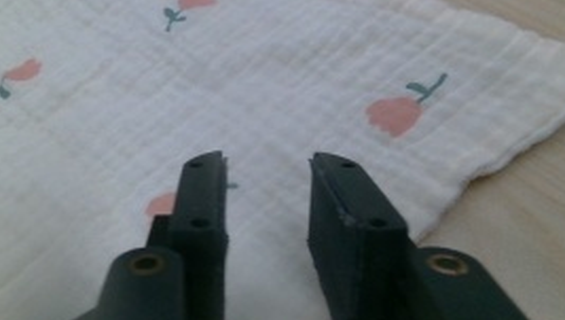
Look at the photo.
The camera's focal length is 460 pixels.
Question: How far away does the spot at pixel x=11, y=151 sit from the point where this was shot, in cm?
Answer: 16.0 centimetres.

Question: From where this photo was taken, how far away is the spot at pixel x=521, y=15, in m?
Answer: 0.168 metres.

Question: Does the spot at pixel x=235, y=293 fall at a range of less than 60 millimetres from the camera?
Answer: No.

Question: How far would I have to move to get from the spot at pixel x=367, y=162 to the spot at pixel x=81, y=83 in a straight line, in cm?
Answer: 11.2 centimetres.

